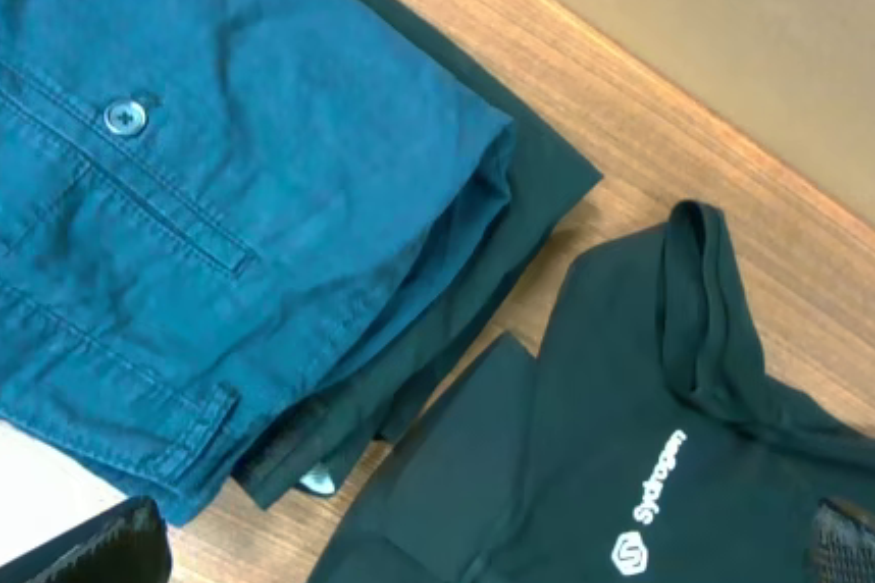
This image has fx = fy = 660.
From the fingertips, the distance to the logo @ (629,557) comes to 0.330 m.
In this image, the bright blue garment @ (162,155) sits on the gripper's left.
Along where the gripper points, the separation between its tips and the bright blue garment is 0.196 m.
